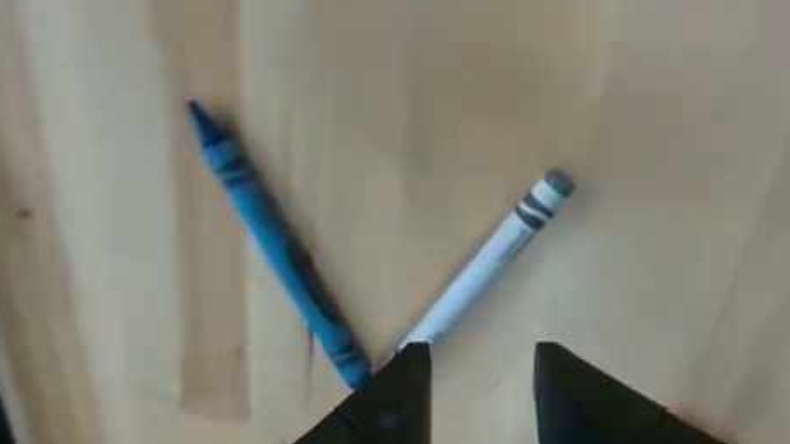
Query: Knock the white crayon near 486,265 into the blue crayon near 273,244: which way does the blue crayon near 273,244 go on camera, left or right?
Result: Left
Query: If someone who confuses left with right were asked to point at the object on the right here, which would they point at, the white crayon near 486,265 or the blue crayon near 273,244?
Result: The blue crayon
